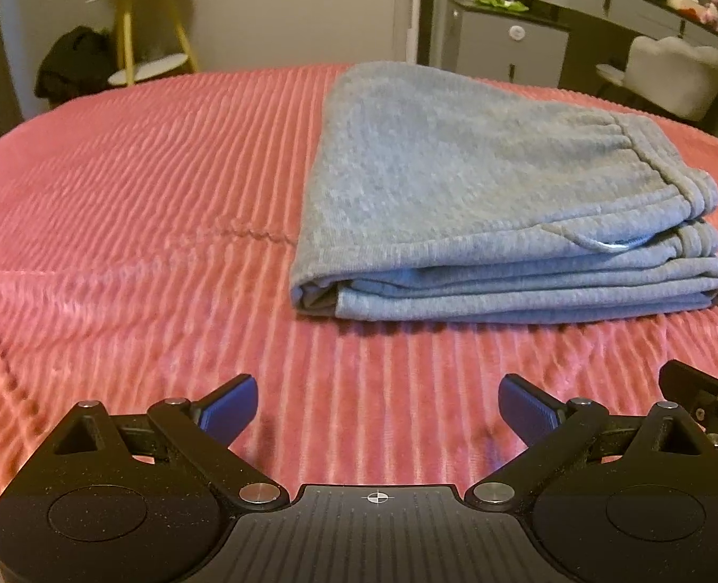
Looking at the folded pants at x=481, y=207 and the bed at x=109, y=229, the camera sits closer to the folded pants.
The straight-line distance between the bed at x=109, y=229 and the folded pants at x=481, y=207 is 30.4 cm.
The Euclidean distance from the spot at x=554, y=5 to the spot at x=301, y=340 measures 155.6 cm.
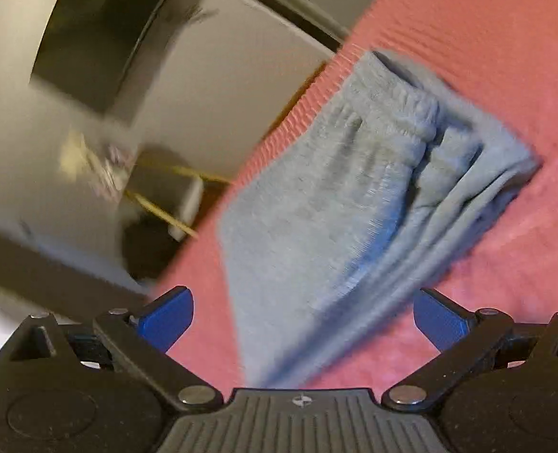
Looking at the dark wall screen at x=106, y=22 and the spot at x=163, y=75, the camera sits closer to the dark wall screen at x=106, y=22.
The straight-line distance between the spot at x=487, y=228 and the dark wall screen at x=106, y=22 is 189.6 cm.
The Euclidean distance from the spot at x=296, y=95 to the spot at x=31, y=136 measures 170.0 cm.
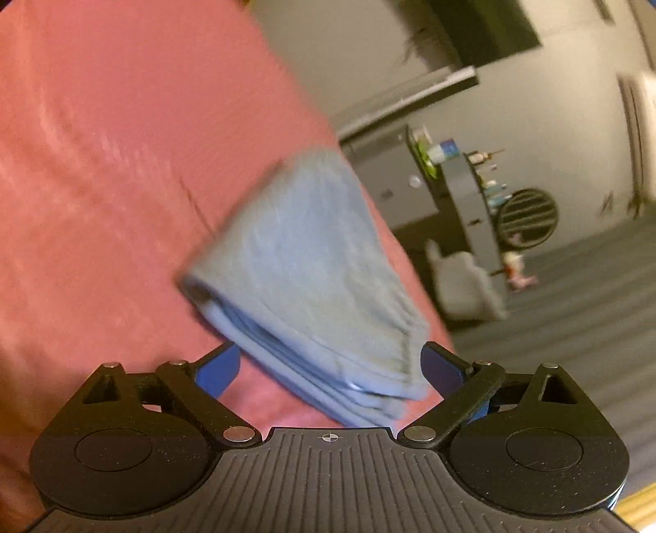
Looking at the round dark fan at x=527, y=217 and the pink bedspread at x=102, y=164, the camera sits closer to the pink bedspread.
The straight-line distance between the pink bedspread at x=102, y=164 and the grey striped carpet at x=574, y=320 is 197.2 cm.
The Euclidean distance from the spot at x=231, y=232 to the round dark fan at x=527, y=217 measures 205.4 cm.
